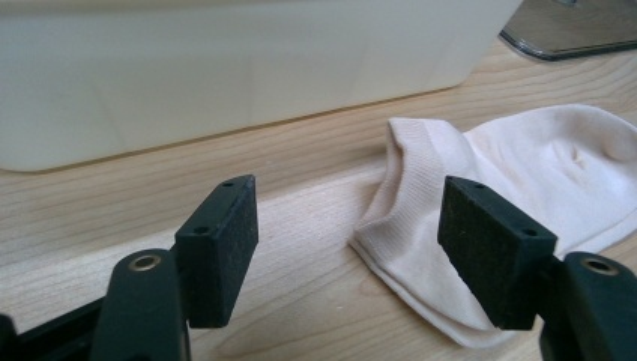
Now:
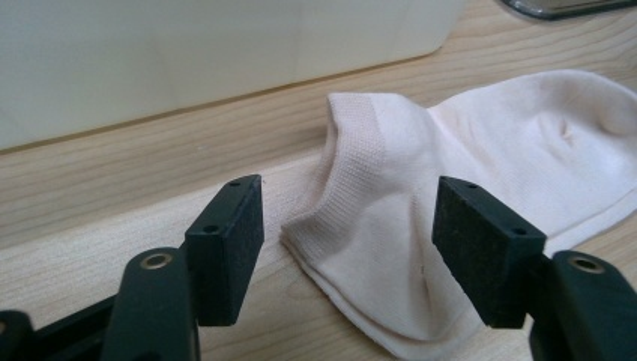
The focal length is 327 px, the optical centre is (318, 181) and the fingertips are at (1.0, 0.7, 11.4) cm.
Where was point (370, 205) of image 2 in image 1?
[429, 214]
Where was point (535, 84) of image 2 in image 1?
[551, 116]
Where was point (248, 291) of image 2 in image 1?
[325, 288]
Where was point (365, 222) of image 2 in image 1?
[425, 228]
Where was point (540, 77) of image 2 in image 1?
[555, 109]
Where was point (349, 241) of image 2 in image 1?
[411, 245]
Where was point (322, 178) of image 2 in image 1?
[388, 190]
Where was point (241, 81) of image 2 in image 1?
[304, 105]
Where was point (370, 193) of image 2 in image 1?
[429, 203]
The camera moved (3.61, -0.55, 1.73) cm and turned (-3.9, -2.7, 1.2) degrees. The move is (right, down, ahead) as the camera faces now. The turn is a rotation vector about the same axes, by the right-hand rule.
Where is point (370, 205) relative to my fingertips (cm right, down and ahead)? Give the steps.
Same point in image 1: (429, 214)
Lens distortion: small
With the camera's turn undone = (429, 214) rotated by (3.9, 2.7, -1.2) degrees = (446, 189)
Disparity in x = 446 - 370 = 76 px
Pixels from centre = 446 - 318 = 128 px
Depth = (focal length · move right - pixels from centre · move ahead) / disparity = (327 · 3.61 - 128 · 1.73) / 76 = (1180.47 - 221.44) / 76 = 959.03 / 76 = 12.6 cm
Right of the camera = (x - centre x) · depth / focal length = (370 - 318) · 12.6 / 327 = 2.0 cm
Down from the camera = (y - centre y) · depth / focal length = (205 - 181) · 12.6 / 327 = 0.9 cm
From the fingertips = (right, down, depth) - fingertips = (2.0, 0.9, 12.6) - (1.0, 0.7, 11.4) = (1.0, 0.2, 1.2) cm
Between the fingers? maybe
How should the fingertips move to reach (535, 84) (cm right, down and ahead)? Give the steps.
Same point in image 1: (551, 116)
Lens distortion: small
With the camera's turn undone = (551, 116) rotated by (3.9, 2.7, -1.2) degrees = (578, 84)
Disparity in x = 578 - 535 = 43 px
Pixels from centre = 578 - 318 = 260 px
Depth = (focal length · move right - pixels from centre · move ahead) / disparity = (327 · 3.61 - 260 · 1.73) / 43 = (1180.47 - 449.8) / 43 = 730.67 / 43 = 17.0 cm
Right of the camera = (x - centre x) · depth / focal length = (535 - 318) · 17.0 / 327 = 11.3 cm
Down from the camera = (y - centre y) · depth / focal length = (84 - 181) · 17.0 / 327 = -5.0 cm
From the fingertips = (right, down, depth) - fingertips = (11.3, -5.0, 17.0) - (1.0, 0.7, 11.4) = (10.3, -5.7, 5.6) cm
Between the fingers? no
